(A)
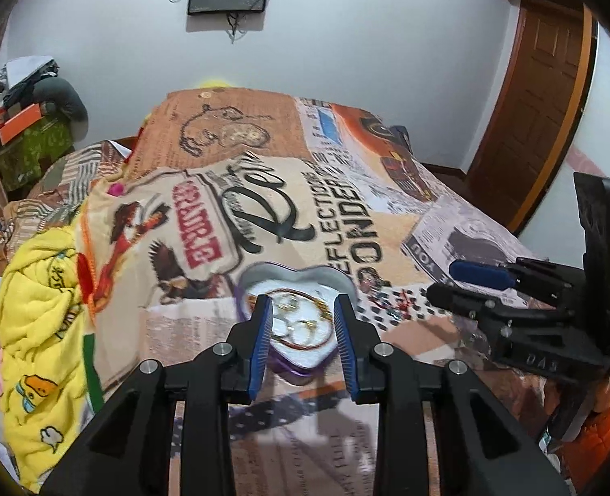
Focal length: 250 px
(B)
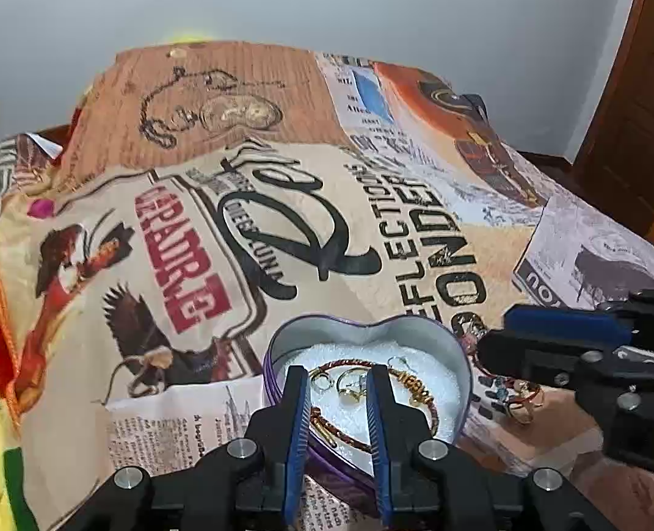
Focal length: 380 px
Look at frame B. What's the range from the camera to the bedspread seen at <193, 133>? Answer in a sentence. Its depth is about 49.0 centimeters.
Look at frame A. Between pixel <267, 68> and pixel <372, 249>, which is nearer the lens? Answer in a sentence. I'd say pixel <372, 249>.
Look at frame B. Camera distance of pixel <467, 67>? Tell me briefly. Roughly 145.7 centimeters from the viewpoint.
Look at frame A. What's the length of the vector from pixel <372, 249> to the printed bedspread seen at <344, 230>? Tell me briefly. Straight line: 4.1 centimeters.
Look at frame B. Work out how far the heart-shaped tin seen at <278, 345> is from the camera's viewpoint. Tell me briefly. Roughly 17.2 centimeters from the viewpoint.
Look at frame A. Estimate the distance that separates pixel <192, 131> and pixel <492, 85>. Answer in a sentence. It's about 230.6 centimeters.
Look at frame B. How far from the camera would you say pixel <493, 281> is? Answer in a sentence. The depth is 27.4 centimeters.
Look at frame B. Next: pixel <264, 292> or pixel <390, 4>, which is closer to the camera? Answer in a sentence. Pixel <264, 292> is in front.
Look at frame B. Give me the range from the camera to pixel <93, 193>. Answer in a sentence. It's 38.0 centimeters away.
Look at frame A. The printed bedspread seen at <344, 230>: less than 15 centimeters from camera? No
